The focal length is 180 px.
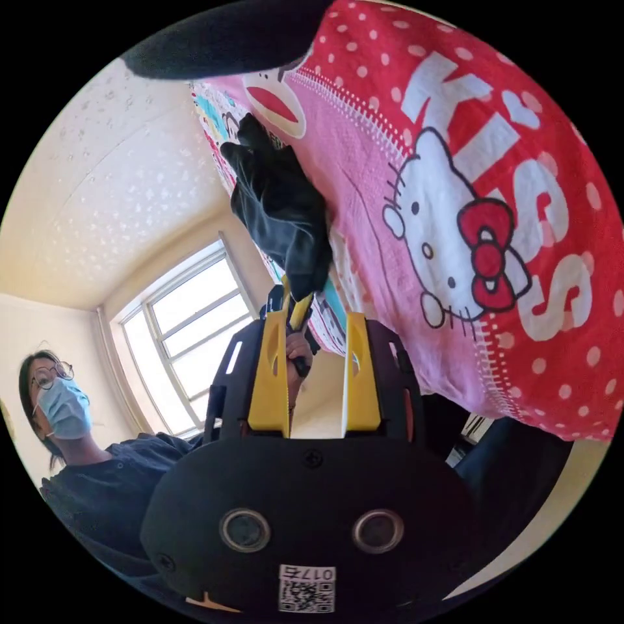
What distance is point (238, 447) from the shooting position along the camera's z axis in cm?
4.5

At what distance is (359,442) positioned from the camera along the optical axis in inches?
1.88

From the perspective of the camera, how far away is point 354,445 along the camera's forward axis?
0.047 meters
